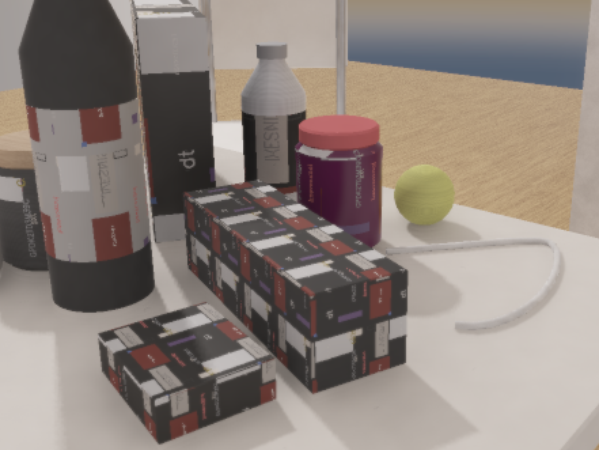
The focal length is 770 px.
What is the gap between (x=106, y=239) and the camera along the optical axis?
1.819 ft

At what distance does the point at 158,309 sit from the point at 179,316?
0.253 feet

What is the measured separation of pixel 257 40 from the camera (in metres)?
2.19

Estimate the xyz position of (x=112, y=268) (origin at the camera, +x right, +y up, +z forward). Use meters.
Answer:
(-0.135, -0.031, 0.563)

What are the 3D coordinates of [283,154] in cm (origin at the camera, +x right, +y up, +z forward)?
(-1.6, 6.9, 75.1)

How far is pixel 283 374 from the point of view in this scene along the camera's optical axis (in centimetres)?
48.5

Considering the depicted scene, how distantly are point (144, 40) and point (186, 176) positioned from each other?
0.12 m

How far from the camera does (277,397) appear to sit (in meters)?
0.46

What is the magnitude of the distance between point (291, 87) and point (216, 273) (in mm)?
239

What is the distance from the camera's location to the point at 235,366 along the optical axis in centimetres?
44.2

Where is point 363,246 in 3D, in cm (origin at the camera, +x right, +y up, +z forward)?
(4.2, -1.4, 50.3)

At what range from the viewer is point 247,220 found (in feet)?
1.81

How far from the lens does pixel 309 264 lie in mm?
479

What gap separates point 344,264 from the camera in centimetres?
47.7

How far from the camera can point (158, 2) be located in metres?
0.77
